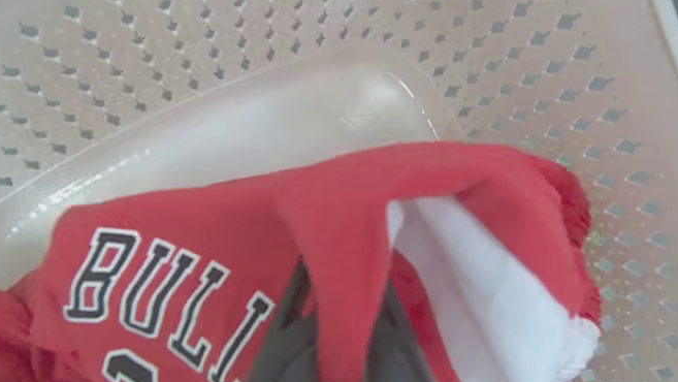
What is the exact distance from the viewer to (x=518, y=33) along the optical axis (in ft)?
0.634

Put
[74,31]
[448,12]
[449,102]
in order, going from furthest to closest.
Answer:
[449,102] → [448,12] → [74,31]

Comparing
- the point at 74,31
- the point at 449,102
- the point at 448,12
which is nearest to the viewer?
the point at 74,31

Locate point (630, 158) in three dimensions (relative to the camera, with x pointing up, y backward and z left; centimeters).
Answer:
(1.1, -17.5, -10.3)

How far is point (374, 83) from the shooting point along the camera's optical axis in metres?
0.261

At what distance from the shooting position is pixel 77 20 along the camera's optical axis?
16.0cm

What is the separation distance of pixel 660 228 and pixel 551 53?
0.242 feet

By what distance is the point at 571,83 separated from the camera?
0.184 m

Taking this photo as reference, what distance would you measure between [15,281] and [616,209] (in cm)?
25.0

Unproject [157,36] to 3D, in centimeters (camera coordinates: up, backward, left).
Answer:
(5.8, -19.2, 6.8)

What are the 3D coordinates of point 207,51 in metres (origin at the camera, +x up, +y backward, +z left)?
(0.059, -0.217, 0.055)

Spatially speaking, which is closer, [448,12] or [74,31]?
[74,31]

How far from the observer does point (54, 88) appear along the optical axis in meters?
0.185

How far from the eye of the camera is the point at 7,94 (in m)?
0.171

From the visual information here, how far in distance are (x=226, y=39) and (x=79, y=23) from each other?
0.067 m

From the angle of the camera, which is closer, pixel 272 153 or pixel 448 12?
pixel 448 12

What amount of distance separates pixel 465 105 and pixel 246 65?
0.343 feet

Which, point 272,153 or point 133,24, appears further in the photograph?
point 272,153

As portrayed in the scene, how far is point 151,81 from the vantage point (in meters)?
0.215

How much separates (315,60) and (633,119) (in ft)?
0.480

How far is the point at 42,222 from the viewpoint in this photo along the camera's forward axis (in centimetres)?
22.1

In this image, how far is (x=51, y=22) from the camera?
154 mm

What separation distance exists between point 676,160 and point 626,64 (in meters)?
0.035
